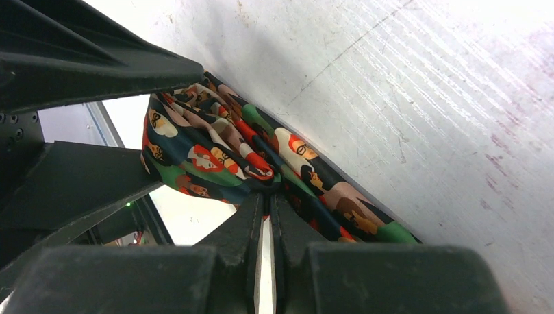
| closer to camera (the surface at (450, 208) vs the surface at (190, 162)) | The surface at (450, 208) |
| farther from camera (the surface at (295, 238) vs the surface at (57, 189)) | The surface at (57, 189) |
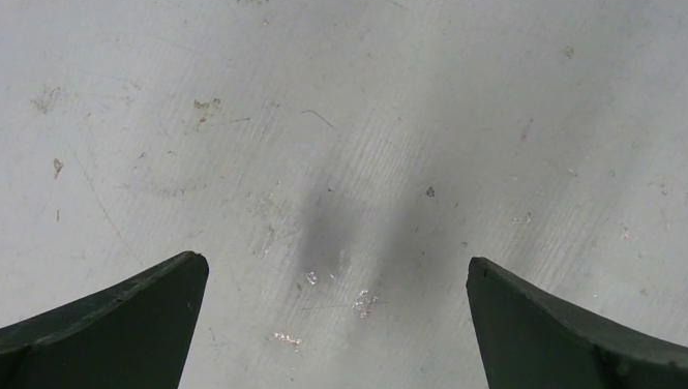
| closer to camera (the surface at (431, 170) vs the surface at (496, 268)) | The surface at (496, 268) |
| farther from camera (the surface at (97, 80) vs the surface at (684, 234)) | The surface at (97, 80) |
